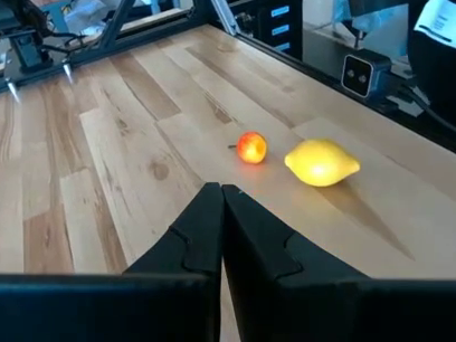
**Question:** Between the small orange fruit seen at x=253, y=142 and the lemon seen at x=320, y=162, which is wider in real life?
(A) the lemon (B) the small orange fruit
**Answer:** (A)

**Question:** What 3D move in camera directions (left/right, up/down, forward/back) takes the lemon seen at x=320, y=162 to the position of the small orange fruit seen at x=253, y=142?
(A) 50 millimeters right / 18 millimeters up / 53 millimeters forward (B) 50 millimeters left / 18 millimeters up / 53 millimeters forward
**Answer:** (B)

